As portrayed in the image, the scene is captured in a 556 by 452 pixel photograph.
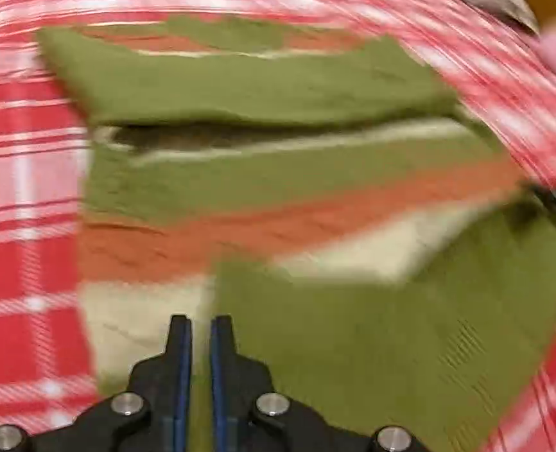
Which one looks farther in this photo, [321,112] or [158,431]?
[321,112]

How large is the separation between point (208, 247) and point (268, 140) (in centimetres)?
10.2

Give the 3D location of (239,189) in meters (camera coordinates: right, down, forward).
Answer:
(-0.021, -0.020, 0.221)

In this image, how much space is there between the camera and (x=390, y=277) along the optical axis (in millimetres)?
203

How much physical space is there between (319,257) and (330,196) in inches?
1.97

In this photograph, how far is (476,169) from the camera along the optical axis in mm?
319

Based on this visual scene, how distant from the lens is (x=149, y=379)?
0.265 ft

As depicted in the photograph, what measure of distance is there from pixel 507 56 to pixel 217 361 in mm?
990

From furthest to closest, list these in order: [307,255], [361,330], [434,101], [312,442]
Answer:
[434,101], [307,255], [361,330], [312,442]

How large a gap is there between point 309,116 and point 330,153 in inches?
1.26

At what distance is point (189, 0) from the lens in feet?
1.52

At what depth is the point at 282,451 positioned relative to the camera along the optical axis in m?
0.07

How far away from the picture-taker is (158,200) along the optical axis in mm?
198

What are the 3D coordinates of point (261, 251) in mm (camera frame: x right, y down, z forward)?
(-8, 13, 197)

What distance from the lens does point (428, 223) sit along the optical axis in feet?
0.79

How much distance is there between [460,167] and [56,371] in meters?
0.32

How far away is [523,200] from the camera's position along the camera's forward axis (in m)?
0.28

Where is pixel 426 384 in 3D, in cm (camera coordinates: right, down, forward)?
(7.1, 7.1, 16.2)

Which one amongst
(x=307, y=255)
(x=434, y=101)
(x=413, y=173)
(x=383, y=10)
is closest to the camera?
(x=307, y=255)

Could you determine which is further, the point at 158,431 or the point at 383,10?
the point at 383,10

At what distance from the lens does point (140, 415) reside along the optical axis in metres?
0.07

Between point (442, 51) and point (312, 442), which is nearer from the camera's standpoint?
point (312, 442)

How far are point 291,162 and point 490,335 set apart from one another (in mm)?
161
